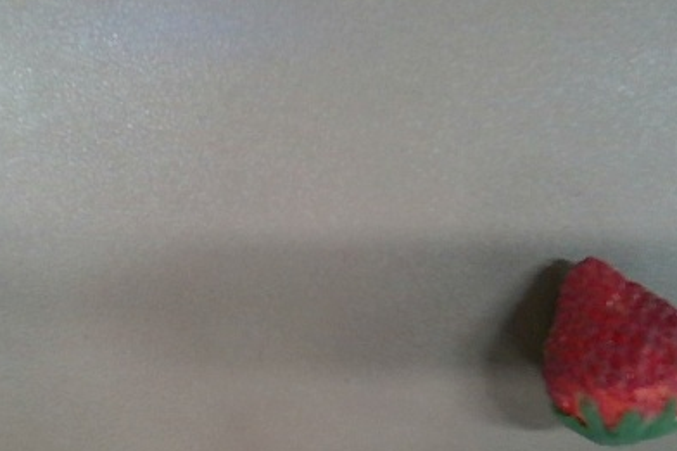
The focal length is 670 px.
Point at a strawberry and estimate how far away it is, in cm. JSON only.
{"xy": [629, 356], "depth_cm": 13.2}
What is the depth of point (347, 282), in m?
0.153
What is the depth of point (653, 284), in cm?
15.1
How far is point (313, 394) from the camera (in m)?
0.159
